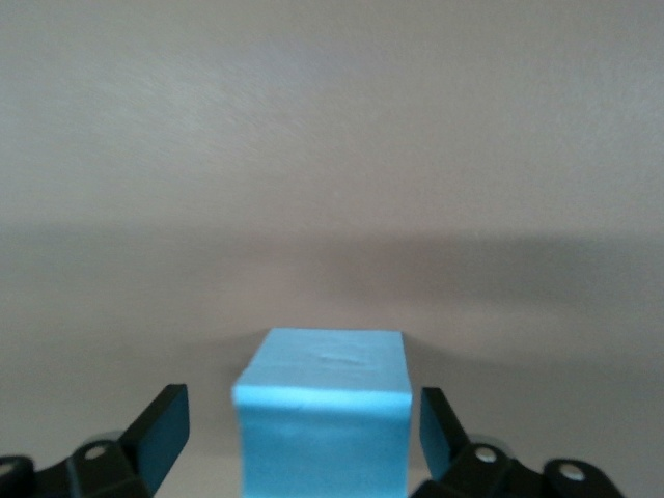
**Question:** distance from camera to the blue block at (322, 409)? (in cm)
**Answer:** around 13.6 centimeters

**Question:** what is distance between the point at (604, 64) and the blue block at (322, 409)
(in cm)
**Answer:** around 17.7 centimeters

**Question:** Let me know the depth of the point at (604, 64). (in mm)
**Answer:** around 165 millimeters

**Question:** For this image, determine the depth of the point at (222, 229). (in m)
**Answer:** around 0.189 meters

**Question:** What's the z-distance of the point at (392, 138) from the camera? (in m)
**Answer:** around 0.176 meters

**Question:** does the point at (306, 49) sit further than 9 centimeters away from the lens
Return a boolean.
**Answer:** true

